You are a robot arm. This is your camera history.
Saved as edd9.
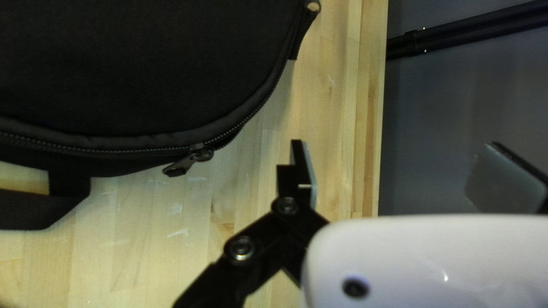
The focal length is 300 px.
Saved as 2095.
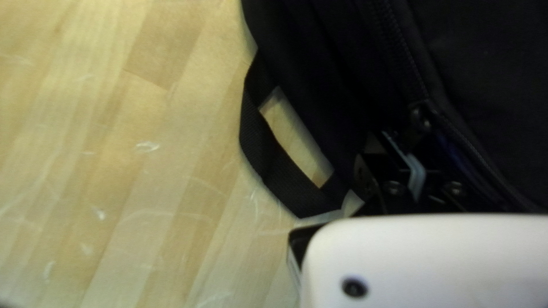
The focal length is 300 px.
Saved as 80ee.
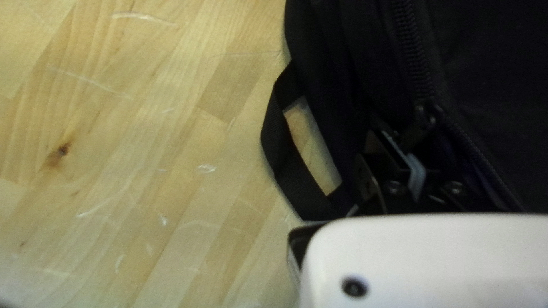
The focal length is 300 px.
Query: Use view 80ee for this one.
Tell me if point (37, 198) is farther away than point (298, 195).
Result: no
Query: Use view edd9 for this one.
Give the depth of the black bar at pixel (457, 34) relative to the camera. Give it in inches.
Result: 20.3 inches or so.
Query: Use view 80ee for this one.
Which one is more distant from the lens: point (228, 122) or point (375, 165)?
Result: Point (228, 122) is the more distant one.
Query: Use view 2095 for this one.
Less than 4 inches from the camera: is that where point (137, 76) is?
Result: no
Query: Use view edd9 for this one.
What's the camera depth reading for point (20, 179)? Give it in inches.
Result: 8.1 inches or so.
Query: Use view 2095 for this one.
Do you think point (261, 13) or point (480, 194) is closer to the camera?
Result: The nearer one is point (480, 194).
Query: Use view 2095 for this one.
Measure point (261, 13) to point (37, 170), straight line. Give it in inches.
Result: I get 5.8 inches.
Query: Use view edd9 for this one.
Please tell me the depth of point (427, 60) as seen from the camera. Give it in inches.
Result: Close to 21.8 inches.
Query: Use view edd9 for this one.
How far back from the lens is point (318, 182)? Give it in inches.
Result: About 15.9 inches.
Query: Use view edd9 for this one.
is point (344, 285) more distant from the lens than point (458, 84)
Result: no
